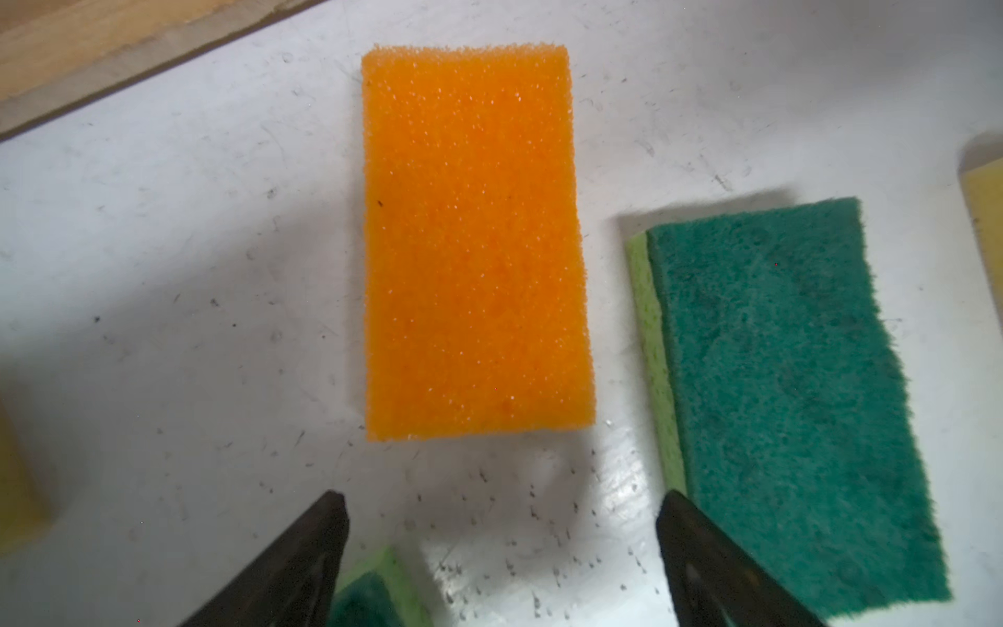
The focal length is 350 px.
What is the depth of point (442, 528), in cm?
11.9
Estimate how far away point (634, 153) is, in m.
0.135
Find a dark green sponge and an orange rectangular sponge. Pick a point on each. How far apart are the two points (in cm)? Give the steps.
Dark green sponge: pixel (802, 464), depth ~ 10.5 cm
Orange rectangular sponge: pixel (478, 358), depth ~ 10.5 cm
Gap in the image plane ~ 10.1 cm
Depth gap = 10.5 - 10.5 = 0.0 cm
Total distance = sqrt(gap in the image plane**2 + depth gap**2) = sqrt(10.1**2 + 0.0**2) = 10.1 cm
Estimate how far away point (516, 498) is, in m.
0.120
